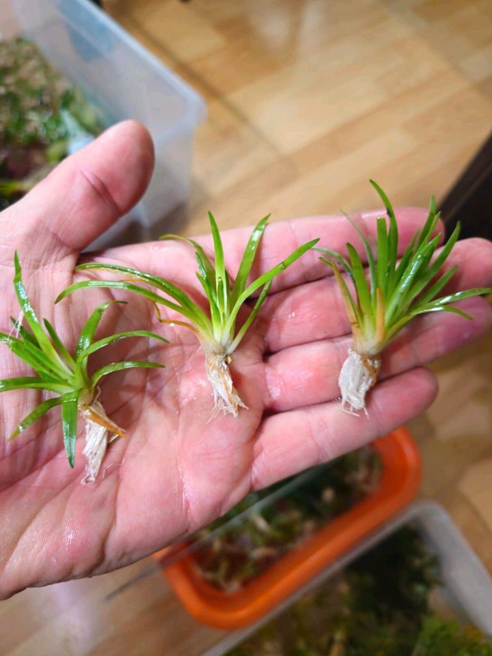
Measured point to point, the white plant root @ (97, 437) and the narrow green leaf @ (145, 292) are 47 mm apart.
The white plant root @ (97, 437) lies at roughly 233 mm from the camera.
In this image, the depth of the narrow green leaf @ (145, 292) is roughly 234 mm.
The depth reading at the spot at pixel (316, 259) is 269 mm.
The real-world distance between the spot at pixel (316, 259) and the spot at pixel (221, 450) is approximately 77 mm.
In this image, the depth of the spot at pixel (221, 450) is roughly 240 mm.
